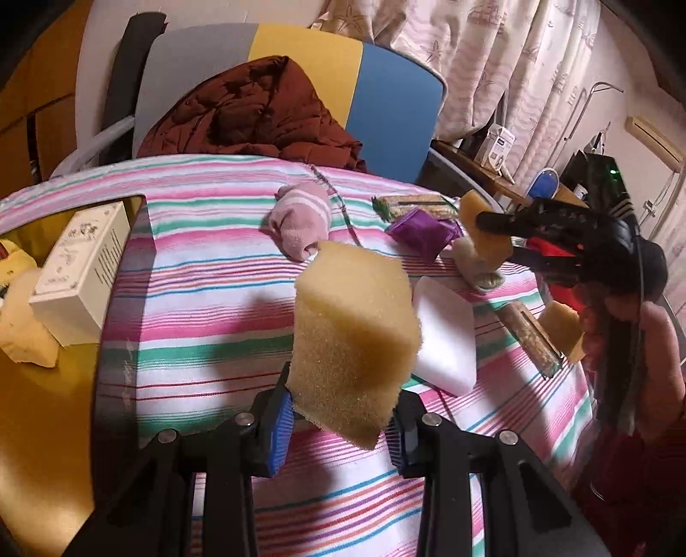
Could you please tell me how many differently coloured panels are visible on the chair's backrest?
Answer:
Three
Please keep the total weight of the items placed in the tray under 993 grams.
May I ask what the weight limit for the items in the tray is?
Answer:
993 grams
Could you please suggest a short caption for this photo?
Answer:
Gripper holding a sponge over a striped tablecloth
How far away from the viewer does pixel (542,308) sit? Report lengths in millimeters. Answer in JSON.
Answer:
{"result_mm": 320}
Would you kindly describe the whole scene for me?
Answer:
A black gripper holds a pale yellow sponge above a table covered with a colourful striped cloth. Small items are spread around it, including a rolled pink fabric item, a purple packet and a white rounded object, and a tray on the left holds a white box. Behind the table is a chair with a dark reddish-brown quilted garment on it, and a hand on the right holds another black device.
